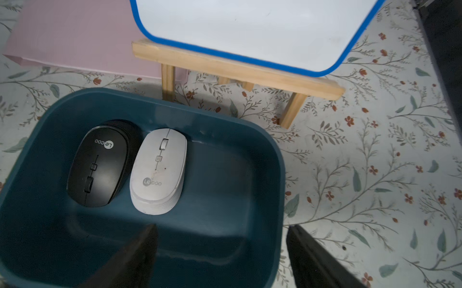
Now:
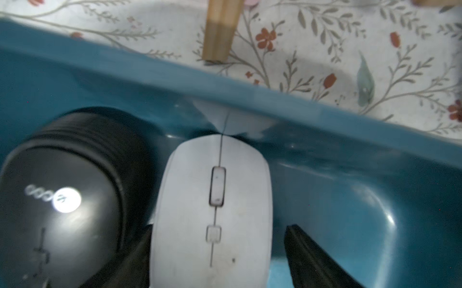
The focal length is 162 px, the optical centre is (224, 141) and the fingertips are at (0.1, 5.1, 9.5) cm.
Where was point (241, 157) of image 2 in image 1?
[175, 136]
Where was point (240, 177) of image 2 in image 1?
[173, 141]
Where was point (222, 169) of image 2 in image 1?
[166, 139]
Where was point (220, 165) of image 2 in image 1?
[166, 138]
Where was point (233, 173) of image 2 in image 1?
[171, 139]
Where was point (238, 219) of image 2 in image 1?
[171, 154]
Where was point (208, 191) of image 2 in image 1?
[160, 145]
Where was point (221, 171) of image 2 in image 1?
[166, 140]
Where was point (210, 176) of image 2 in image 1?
[161, 141]
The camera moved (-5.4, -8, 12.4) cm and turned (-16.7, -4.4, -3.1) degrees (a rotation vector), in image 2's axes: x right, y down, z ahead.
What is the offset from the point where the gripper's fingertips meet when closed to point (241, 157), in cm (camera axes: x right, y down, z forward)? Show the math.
In image 1: (175, 136)
Lens distortion: small
With the camera's turn undone = (175, 136) rotated by (16.7, 4.4, 3.1) degrees = (188, 85)
Disparity in y = 85 − 157 = -72 px
Pixels from centre = 85 − 141 = -56 px
Depth = (focal length × move down − pixels from centre × move ahead) / disparity = (162 × (-8) − (-56) × 12.4) / (-72) = (-1296 − (-694.4)) / (-72) = -601.6 / (-72) = 8.4 cm
Right of the camera = (x − centre x) × depth / focal length = (241 − 224) × 8.4 / 162 = 0.9 cm
Down from the camera = (y − centre y) × depth / focal length = (157 − 141) × 8.4 / 162 = 0.8 cm
Offset = (right, down, depth) − fingertips = (0.9, 0.8, 8.4) − (0.1, 5.1, 9.5) = (0.8, -4.3, -1.1) cm
Between the fingers? no
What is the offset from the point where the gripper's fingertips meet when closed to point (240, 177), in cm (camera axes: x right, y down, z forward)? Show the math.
In image 1: (173, 141)
Lens distortion: small
With the camera's turn undone = (173, 141) rotated by (16.7, 4.4, 3.1) degrees = (186, 90)
Disparity in y = 90 − 177 = -87 px
Pixels from centre = 90 − 141 = -51 px
Depth = (focal length × move down − pixels from centre × move ahead) / disparity = (162 × (-8) − (-51) × 12.4) / (-87) = (-1296 − (-632.4)) / (-87) = -663.6 / (-87) = 7.6 cm
Right of the camera = (x − centre x) × depth / focal length = (240 − 224) × 7.6 / 162 = 0.8 cm
Down from the camera = (y − centre y) × depth / focal length = (177 − 141) × 7.6 / 162 = 1.7 cm
Offset = (right, down, depth) − fingertips = (0.8, 1.7, 7.6) − (0.1, 5.1, 9.5) = (0.7, -3.4, -1.9) cm
Between the fingers? no
